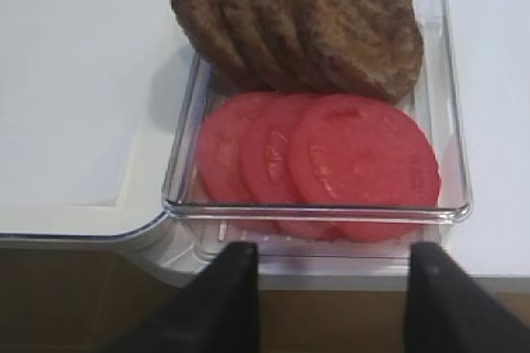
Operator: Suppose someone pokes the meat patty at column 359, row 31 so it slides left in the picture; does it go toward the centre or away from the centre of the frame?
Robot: toward the centre
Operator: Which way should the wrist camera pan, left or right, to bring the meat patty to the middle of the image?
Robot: right
